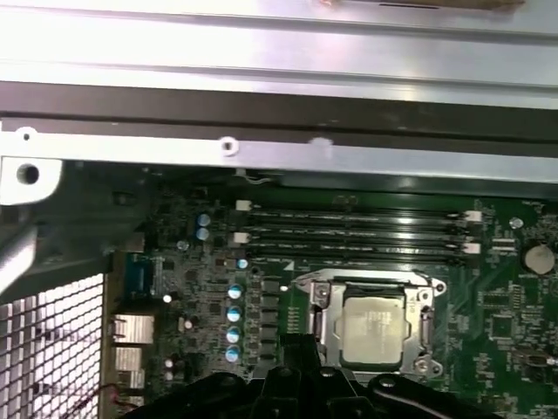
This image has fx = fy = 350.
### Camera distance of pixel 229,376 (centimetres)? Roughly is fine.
11 centimetres

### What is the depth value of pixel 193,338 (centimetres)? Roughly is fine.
23 centimetres

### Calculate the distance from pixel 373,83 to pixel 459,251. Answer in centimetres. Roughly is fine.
14 centimetres

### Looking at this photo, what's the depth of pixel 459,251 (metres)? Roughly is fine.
0.23 metres

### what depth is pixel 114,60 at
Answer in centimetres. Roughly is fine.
26 centimetres

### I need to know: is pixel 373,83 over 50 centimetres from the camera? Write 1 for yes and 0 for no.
0

